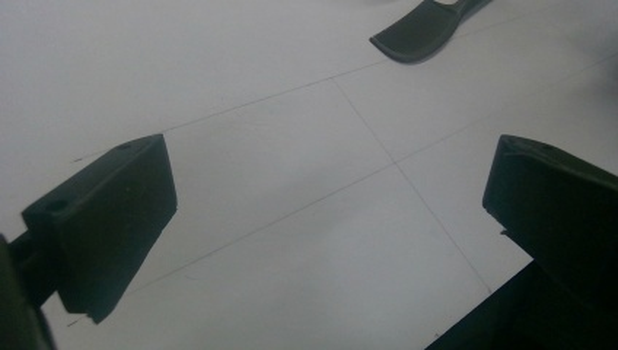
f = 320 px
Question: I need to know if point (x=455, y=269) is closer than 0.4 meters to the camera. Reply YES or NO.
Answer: YES

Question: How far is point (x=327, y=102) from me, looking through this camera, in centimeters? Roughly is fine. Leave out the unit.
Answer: 26

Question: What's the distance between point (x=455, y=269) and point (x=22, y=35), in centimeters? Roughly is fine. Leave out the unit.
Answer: 35

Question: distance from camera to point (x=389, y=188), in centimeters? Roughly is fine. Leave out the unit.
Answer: 23

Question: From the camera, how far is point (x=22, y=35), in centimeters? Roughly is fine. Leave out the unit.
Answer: 24

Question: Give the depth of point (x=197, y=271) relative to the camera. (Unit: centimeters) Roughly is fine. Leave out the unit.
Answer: 18

